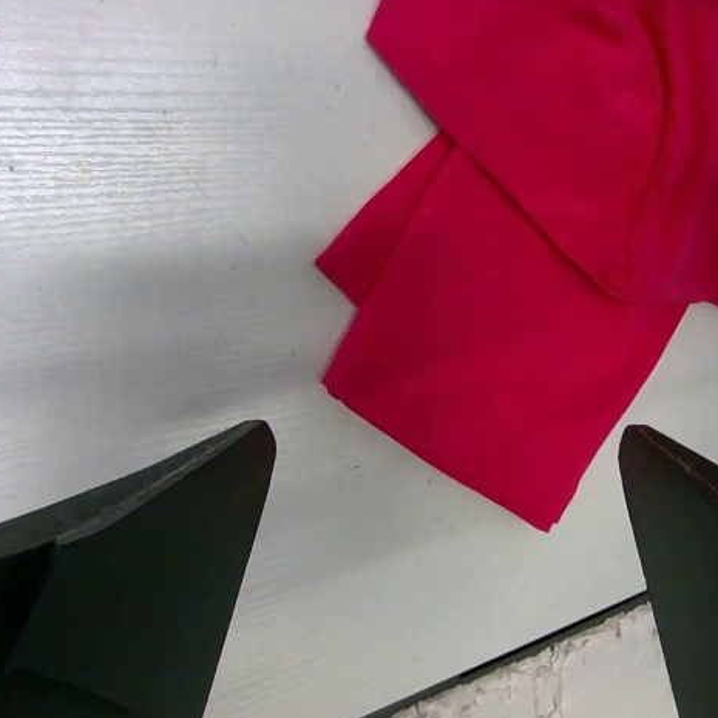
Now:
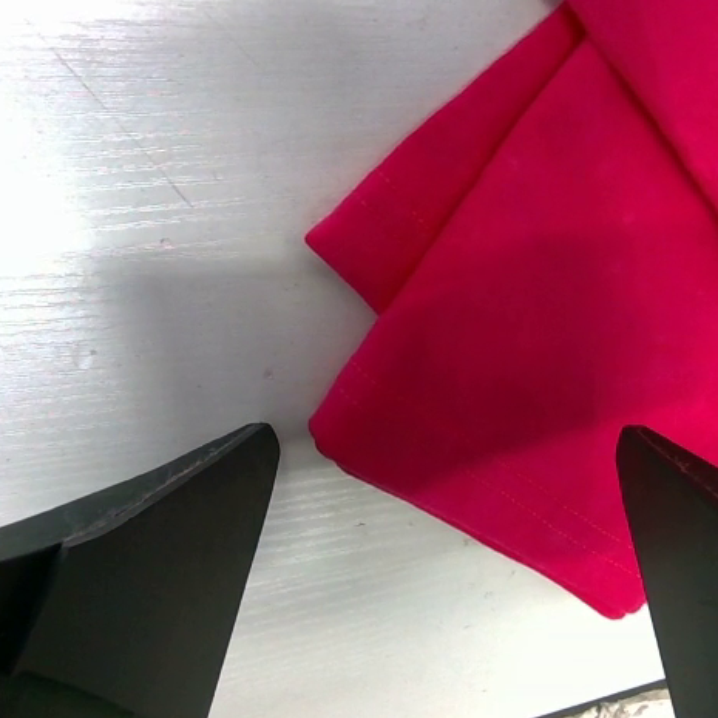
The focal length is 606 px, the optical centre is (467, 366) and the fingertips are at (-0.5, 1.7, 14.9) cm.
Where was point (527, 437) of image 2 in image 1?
[461, 387]
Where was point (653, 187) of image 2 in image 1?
[507, 222]
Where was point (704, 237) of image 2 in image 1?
[542, 250]
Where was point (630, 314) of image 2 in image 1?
[509, 300]
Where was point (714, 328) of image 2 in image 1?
[560, 307]
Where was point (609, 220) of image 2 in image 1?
[485, 242]
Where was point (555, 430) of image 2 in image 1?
[478, 382]
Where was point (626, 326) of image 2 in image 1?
[508, 308]
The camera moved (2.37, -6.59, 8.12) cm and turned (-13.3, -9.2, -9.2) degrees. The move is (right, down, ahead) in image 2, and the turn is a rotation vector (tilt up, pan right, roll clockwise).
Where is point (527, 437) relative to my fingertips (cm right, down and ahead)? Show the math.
Same point in image 1: (461, 387)
Lens distortion: small
Without the rotation = (461, 387) rotated by (13.3, 9.2, 9.2) degrees = (568, 251)
Disparity in y = 251 - 437 = -186 px
Pixels from centre = 251 - 366 = -115 px
Depth = (focal length × move down - pixels from centre × move ahead) / disparity = (606 × (-6.59) - (-115) × 8.12) / (-186) = (-3993.54 - (-933.8)) / (-186) = -3059.74 / (-186) = 16.5 cm
Right of the camera = (x - centre x) × depth / focal length = (527 - 467) × 16.5 / 606 = 1.6 cm
Down from the camera = (y - centre y) × depth / focal length = (437 - 366) × 16.5 / 606 = 1.9 cm
Offset = (right, down, depth) - fingertips = (1.6, 1.9, 16.5) - (-0.5, 1.7, 14.9) = (2.1, 0.2, 1.6) cm
Between the fingers? maybe
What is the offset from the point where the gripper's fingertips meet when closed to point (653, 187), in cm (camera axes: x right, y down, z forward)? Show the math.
Same point in image 1: (507, 222)
Lens distortion: small
Without the rotation = (507, 222) rotated by (13.3, 9.2, 9.2) degrees = (652, 73)
Disparity in y = 73 - 187 = -114 px
Pixels from centre = 73 - 366 = -293 px
Depth = (focal length × move down - pixels from centre × move ahead) / disparity = (606 × (-6.59) - (-293) × 8.12) / (-114) = (-3993.54 - (-2379.16)) / (-114) = -1614.38 / (-114) = 14.2 cm
Right of the camera = (x - centre x) × depth / focal length = (653 - 467) × 14.2 / 606 = 4.4 cm
Down from the camera = (y - centre y) × depth / focal length = (187 - 366) × 14.2 / 606 = -4.2 cm
Offset = (right, down, depth) - fingertips = (4.4, -4.2, 14.2) - (-0.5, 1.7, 14.9) = (4.9, -5.9, -0.7) cm
Between the fingers? no
